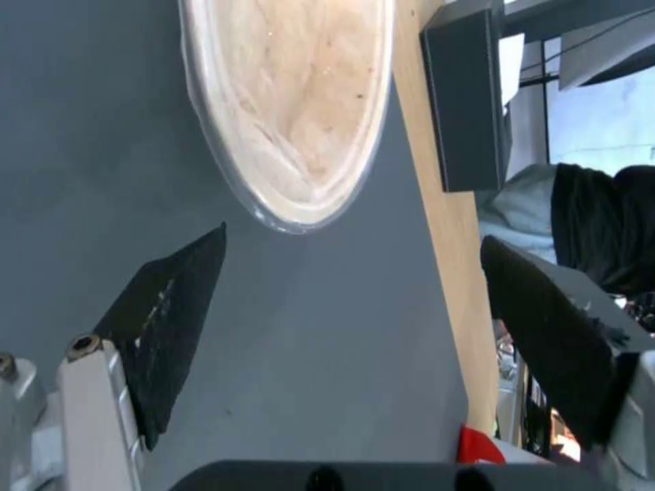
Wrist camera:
### So how much further back is the beige pulp bowl at (294, 103) than the spot at (131, 352), then? Answer in m. A rough figure will do. Reply in plain English.
From the viewpoint, the beige pulp bowl at (294, 103) is farther than the spot at (131, 352) by approximately 0.14 meters.

### So how much further back is the spot at (594, 202) than the spot at (22, 194), then? Answer in m. A rough figure will do. Reply in plain English.
From the viewpoint, the spot at (594, 202) is farther than the spot at (22, 194) by approximately 1.01 meters.

### So how much further back is the spot at (649, 226) than the spot at (59, 73), then? Answer in m. A rough figure will do. Reply in plain English.
From the viewpoint, the spot at (649, 226) is farther than the spot at (59, 73) by approximately 0.92 meters.

### So how much further back is the spot at (449, 226) than the spot at (215, 305), then? Answer in m. A rough figure will do. Reply in plain English.
From the viewpoint, the spot at (449, 226) is farther than the spot at (215, 305) by approximately 0.36 meters.

### The spot at (449, 226) is how far from the beige pulp bowl at (294, 103)? Answer in m. A rough figure will do. Reply in plain English.
The estimated distance from the spot at (449, 226) to the beige pulp bowl at (294, 103) is 0.42 meters.

### How far is the spot at (215, 305) located from the spot at (594, 202)? Answer in m. A rough figure will do. Reply in plain English.
The spot at (215, 305) and the spot at (594, 202) are 1.38 meters apart.

